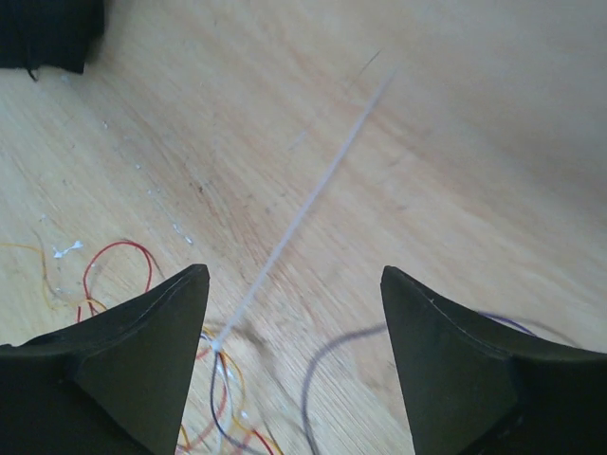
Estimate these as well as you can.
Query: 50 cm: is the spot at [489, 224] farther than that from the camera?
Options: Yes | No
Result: No
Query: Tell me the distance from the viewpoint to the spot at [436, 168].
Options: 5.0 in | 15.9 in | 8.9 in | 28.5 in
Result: 8.9 in
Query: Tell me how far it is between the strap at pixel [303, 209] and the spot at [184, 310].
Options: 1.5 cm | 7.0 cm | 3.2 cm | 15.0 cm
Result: 15.0 cm
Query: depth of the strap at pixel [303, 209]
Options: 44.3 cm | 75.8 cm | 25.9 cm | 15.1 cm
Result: 25.9 cm
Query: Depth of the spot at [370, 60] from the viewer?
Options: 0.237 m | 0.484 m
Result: 0.237 m
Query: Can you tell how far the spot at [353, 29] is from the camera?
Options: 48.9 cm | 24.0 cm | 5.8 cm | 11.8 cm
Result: 24.0 cm
